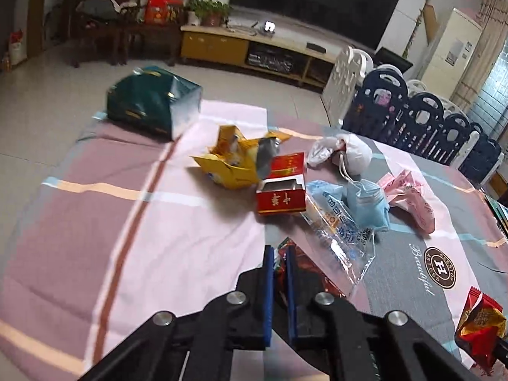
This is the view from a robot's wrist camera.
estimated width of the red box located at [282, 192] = 5.4 cm
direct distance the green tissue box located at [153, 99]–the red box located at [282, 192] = 24.1 cm
